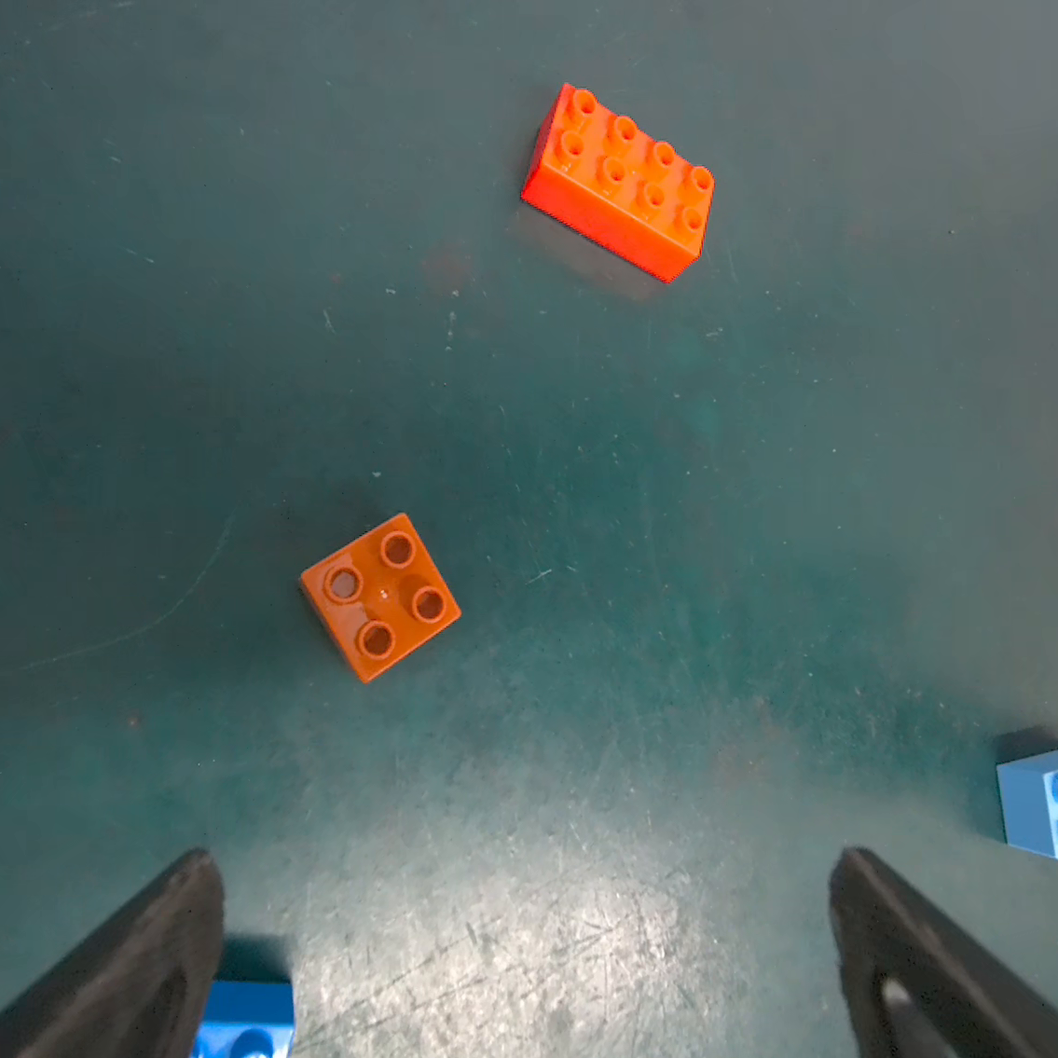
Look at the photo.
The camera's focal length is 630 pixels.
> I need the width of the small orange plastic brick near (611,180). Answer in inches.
About 1.6 inches
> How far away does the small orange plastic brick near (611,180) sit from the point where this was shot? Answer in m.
About 0.207 meters
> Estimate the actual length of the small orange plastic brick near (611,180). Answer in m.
About 0.064 meters
